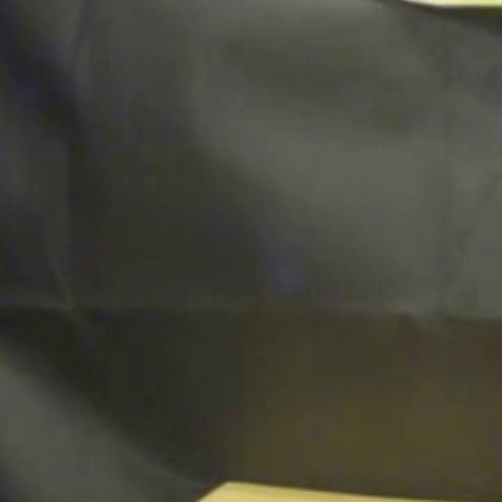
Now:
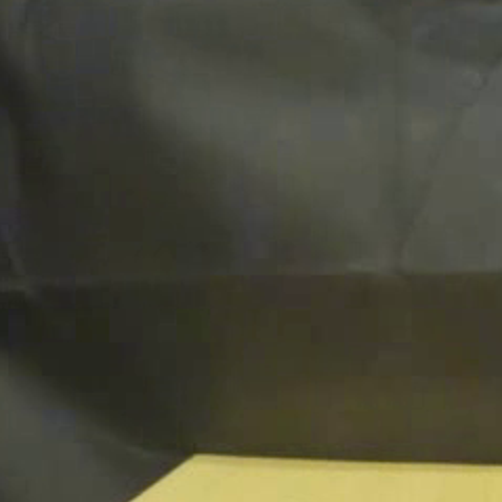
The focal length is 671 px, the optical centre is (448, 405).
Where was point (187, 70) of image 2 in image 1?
[242, 99]
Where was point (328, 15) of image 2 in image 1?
[382, 50]
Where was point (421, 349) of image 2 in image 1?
[459, 390]
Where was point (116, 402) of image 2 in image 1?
[151, 426]
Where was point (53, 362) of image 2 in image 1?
[90, 381]
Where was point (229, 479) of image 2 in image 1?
out of view
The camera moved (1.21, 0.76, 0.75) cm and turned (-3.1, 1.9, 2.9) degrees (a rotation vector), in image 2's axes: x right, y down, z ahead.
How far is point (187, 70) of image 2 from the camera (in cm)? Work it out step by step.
Match in image 1: (242, 99)
Lens distortion: too large to triangulate
Estimated depth ≈ 48.6 cm
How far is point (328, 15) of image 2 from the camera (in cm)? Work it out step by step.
Match in image 1: (382, 50)
Lens distortion: too large to triangulate
Estimated depth ≈ 47.8 cm
